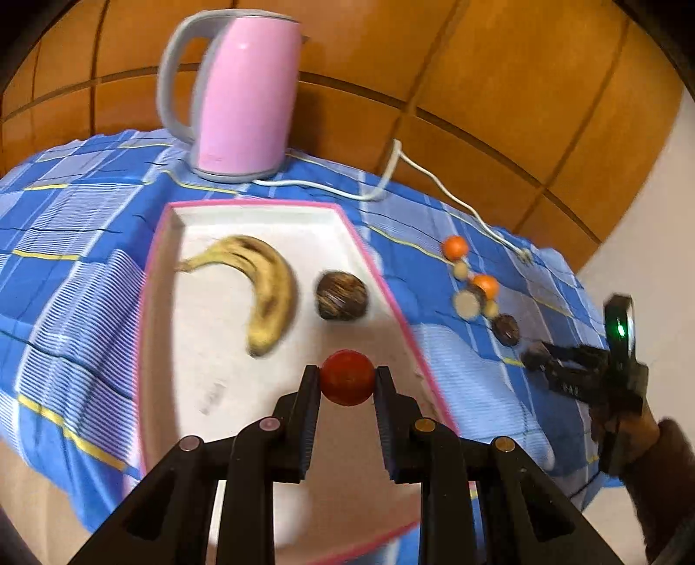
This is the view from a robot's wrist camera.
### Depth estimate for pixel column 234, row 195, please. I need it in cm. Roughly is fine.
about 29 cm

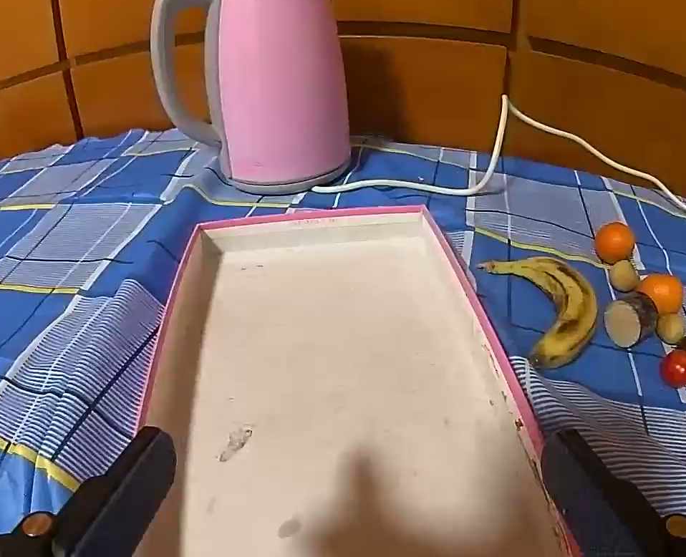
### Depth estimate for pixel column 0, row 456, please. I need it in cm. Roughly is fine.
about 20 cm

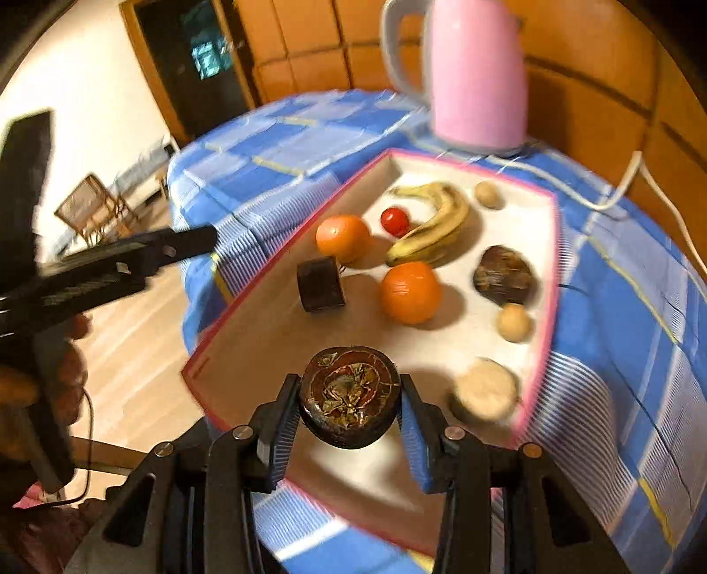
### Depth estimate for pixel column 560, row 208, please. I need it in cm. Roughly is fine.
about 21 cm

